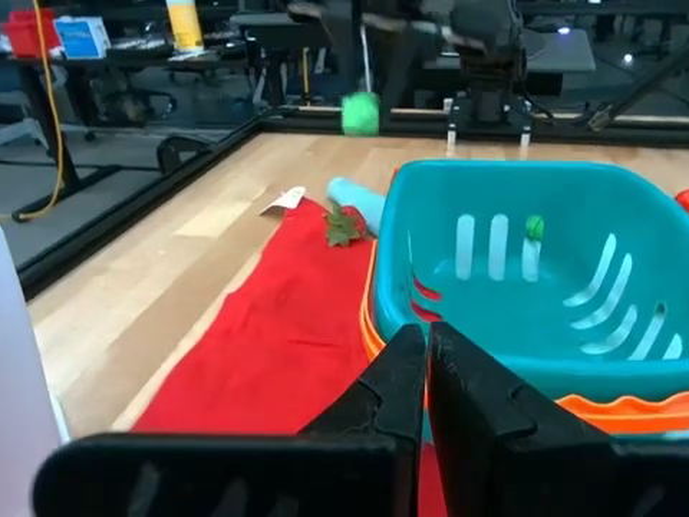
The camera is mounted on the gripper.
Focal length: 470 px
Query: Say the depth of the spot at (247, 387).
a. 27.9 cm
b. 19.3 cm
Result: a
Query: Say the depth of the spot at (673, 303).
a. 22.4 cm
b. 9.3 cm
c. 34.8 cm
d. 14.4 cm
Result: a
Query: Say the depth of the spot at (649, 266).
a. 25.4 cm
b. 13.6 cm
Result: a
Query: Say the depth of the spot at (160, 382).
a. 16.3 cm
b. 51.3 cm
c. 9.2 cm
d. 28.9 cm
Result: d
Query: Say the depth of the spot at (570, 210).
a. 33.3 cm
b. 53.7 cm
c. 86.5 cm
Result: a
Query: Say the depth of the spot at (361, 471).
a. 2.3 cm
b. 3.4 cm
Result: b
